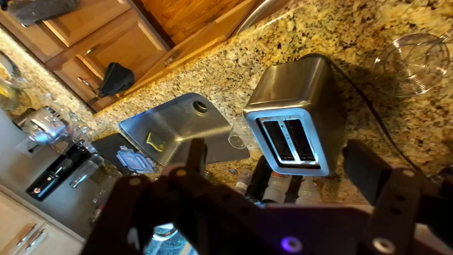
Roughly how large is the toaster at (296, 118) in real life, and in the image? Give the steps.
True size ≈ 31.2 cm
Edge pixels: (280, 64), (313, 176)
Size in the image = √((313 − 280)² + (176 − 64)²) = 117 px
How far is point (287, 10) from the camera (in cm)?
62.4
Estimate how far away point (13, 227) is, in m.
1.511
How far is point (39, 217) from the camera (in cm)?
159.6
